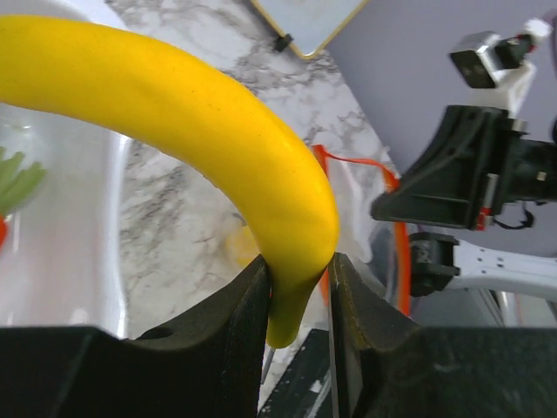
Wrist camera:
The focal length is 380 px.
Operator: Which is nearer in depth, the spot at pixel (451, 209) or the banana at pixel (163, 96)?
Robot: the banana at pixel (163, 96)
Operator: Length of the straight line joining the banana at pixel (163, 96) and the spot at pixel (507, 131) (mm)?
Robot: 275 millimeters
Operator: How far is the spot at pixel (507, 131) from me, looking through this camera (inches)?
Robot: 10.9 inches
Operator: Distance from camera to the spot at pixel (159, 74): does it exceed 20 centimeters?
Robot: no
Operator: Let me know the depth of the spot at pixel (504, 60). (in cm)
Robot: 28.3 centimeters
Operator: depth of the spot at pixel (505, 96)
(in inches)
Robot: 11.3 inches
